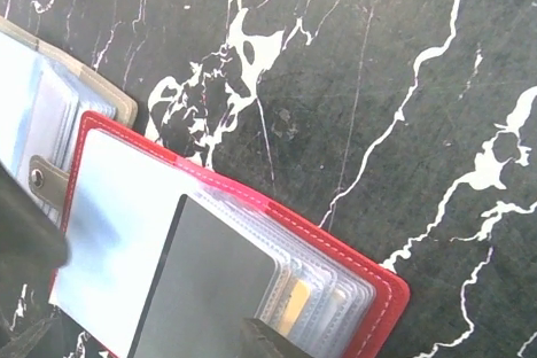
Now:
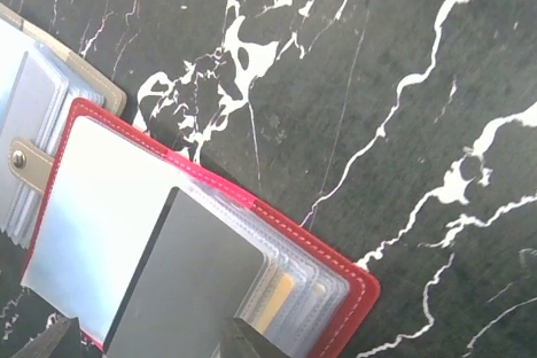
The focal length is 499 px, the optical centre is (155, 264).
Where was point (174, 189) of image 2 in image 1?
[183, 197]
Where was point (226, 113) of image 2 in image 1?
[235, 112]
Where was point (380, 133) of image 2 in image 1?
[398, 118]
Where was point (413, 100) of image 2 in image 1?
[433, 76]
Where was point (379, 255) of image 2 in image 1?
[406, 254]
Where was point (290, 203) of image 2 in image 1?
[307, 203]
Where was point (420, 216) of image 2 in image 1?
[450, 207]
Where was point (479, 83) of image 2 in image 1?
[508, 48]
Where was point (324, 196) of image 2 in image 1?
[342, 193]
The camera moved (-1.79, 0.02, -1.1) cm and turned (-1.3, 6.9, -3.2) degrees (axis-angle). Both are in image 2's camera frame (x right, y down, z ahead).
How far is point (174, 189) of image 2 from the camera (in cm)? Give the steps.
Same point in image 1: (183, 197)
Lens distortion: small
Corrected for the turn = (183, 197) rotated by (1.3, -6.9, 3.2) degrees = (127, 185)
Disparity in x = 127 − 174 = -47 px
Pixels from centre = 127 − 155 = -28 px
Depth = (focal length × move right − pixels from centre × move ahead) ÷ disparity = (499 × (-1.79) − (-28) × (-1.1)) ÷ (-47) = (-893.21 − 30.8) ÷ (-47) = -924.01 ÷ (-47) = 19.7 cm
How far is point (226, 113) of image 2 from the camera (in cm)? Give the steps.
Same point in image 1: (235, 112)
Lens distortion: small
Corrected for the turn = (235, 112) rotated by (1.3, -6.9, 3.2) degrees = (183, 105)
Disparity in x = 183 − 226 = -43 px
Pixels from centre = 183 − 155 = 28 px
Depth = (focal length × move right − pixels from centre × move ahead) ÷ disparity = (499 × (-1.79) − 28 × (-1.1)) ÷ (-43) = (-893.21 − (-30.8)) ÷ (-43) = -862.41 ÷ (-43) = 20.1 cm
